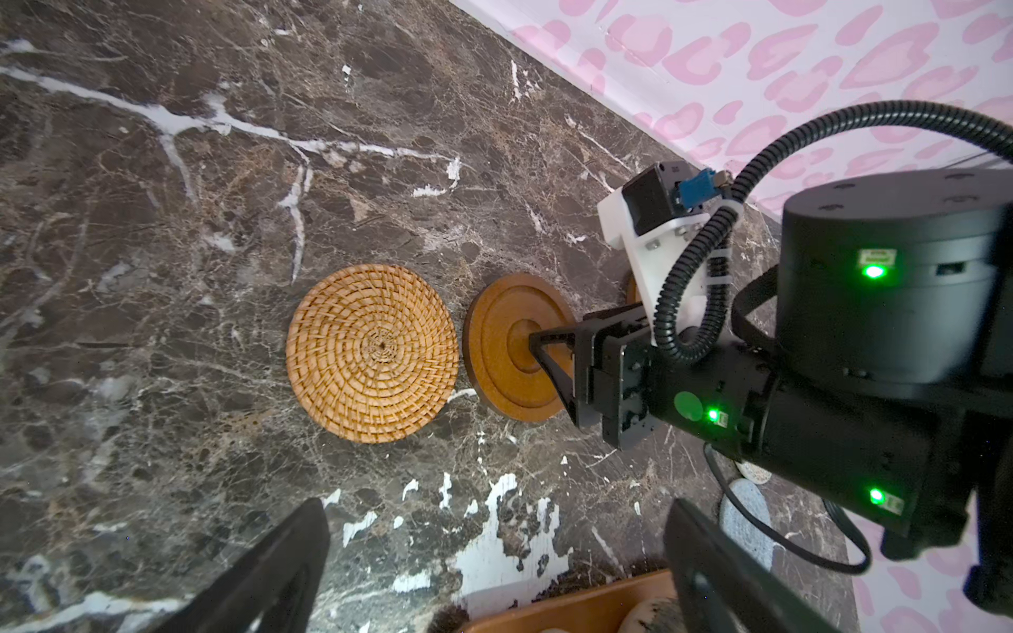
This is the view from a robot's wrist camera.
[request] With the gripper opened to 4.5 centimeters, will the tan rattan coaster located at (371, 350) fit between the fingers?
1: Yes
2: No
[reply] 2: No
[request] How far is the grey-blue knitted coaster located at (744, 486) from me, looking through this camera?
1: 79 centimeters
2: 11 centimeters
3: 21 centimeters
4: 41 centimeters
[reply] 4: 41 centimeters
